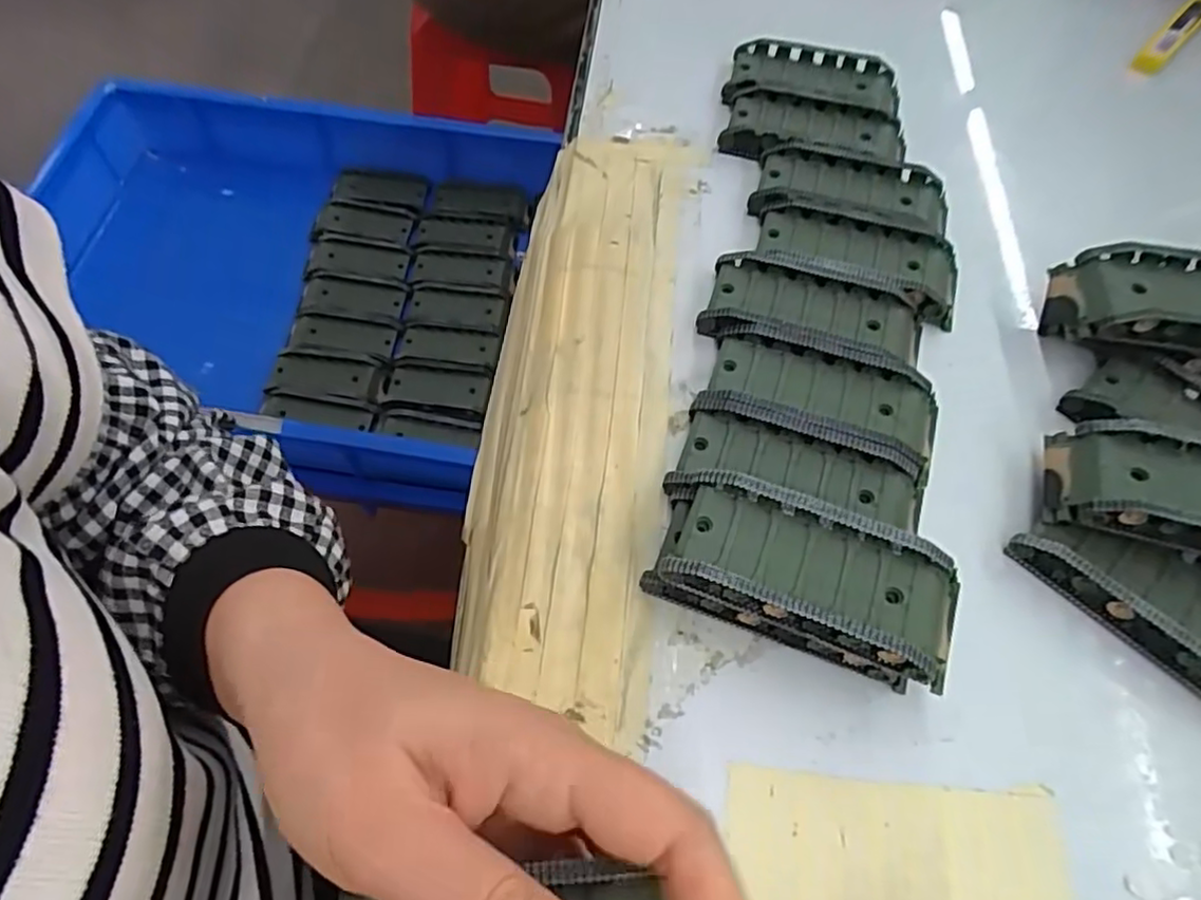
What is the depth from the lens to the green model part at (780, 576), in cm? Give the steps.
Edge pixels: (666, 530), (952, 630)
Real size across the view ≈ 10.7 cm
Apparent size = √((952 − 666)² + (630 − 530)²) = 303 px
Focal length ≈ 690 px
Depth = focal length × real size / apparent size = 690 × 10.7 / 303 = 24.4 cm
